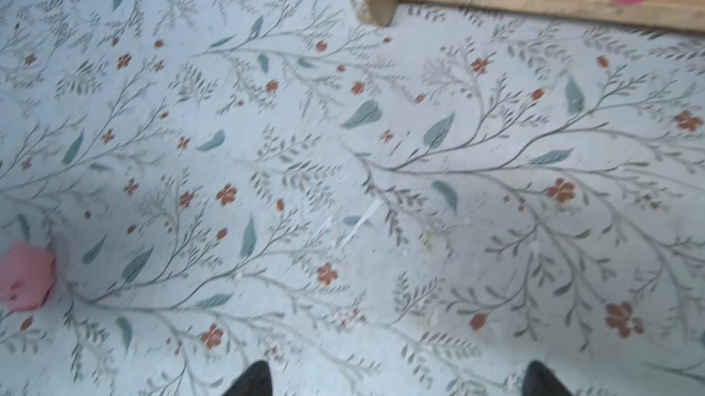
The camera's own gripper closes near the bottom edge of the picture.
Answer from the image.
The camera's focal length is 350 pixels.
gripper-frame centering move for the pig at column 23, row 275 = 27.4 centimetres left, 9.0 centimetres down
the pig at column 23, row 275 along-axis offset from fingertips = 14.4 centimetres
